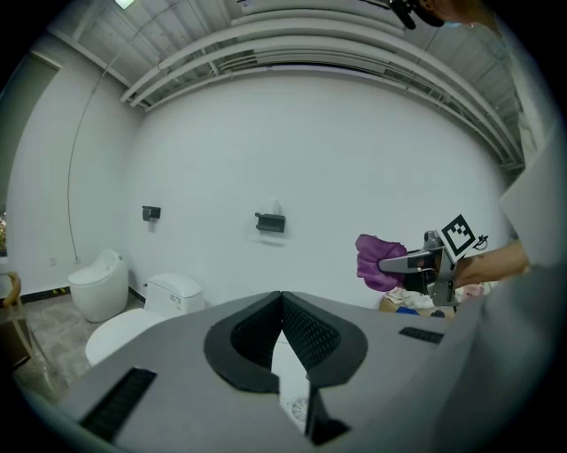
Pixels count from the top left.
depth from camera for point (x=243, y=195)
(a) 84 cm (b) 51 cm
a

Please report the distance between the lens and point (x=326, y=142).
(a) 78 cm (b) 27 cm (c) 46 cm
a

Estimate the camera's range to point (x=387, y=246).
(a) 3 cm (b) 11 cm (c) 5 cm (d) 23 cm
d

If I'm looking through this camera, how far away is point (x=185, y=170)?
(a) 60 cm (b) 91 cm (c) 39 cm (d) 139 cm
b

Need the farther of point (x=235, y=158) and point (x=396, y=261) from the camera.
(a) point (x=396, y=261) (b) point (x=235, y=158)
b

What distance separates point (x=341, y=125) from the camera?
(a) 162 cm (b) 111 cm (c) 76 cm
c

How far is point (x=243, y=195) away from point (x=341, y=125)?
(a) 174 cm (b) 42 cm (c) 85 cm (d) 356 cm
c

